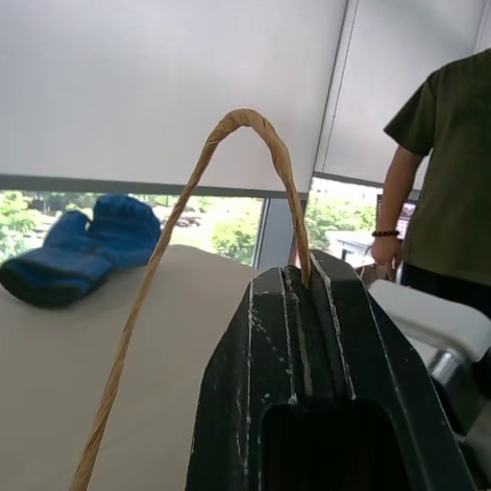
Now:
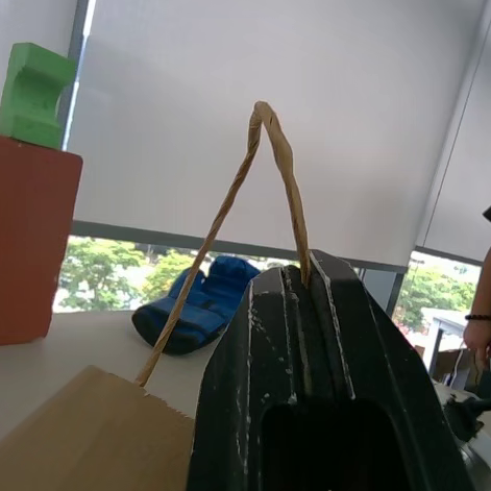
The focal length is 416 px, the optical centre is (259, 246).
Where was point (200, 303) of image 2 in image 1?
[84, 249]
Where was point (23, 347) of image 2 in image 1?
out of view
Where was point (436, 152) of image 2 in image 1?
[328, 74]
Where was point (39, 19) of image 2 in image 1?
out of view
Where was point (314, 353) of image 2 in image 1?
on the gripper
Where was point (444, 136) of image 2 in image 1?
[335, 56]
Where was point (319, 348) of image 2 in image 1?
on the gripper
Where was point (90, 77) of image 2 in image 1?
out of view
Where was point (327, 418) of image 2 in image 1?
on the gripper
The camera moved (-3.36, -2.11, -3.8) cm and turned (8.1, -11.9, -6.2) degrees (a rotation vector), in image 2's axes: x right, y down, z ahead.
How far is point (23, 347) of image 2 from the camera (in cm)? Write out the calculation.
Same point in image 1: out of view, so can't triangulate
Depth by eye ≈ 47.4 cm
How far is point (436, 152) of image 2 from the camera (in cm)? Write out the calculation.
Same point in image 1: (328, 74)
Lens distortion: small
With the camera's turn undone = (328, 74) rotated by (-8.1, 11.9, 6.2) degrees = (432, 144)
Shift in y = 144 − 152 = -8 px, too small to triangulate
Depth by eye ≈ 147.9 cm
